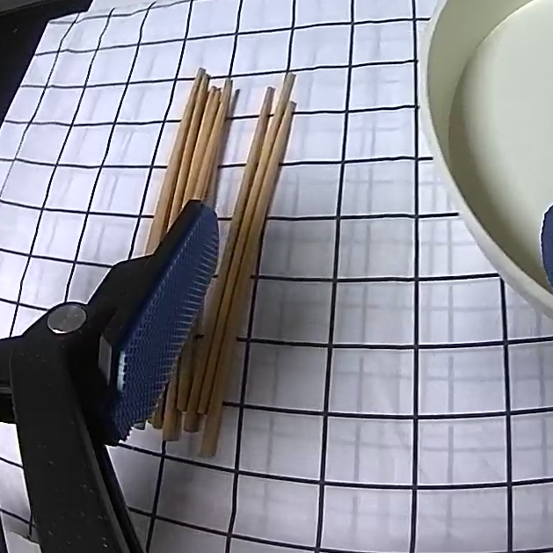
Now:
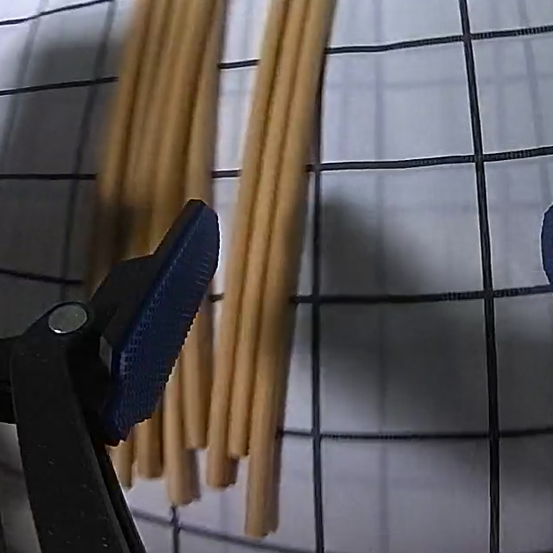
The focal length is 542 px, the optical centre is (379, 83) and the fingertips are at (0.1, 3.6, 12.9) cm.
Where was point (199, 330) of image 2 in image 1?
[190, 355]
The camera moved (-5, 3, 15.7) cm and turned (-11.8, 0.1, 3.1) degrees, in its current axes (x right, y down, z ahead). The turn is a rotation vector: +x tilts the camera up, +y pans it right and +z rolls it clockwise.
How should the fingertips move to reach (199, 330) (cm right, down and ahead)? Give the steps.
Match in image 1: (190, 355)
Lens distortion: too large to triangulate
Depth ≈ 14.1 cm
Right of the camera ≈ -5.3 cm
Down from the camera ≈ 7.2 cm
From the fingertips = (right, down, depth) - fingertips = (-5.3, 7.2, 14.1) - (0.1, 3.6, 12.9) = (-5.4, 3.6, 1.2) cm
Between the fingers? no
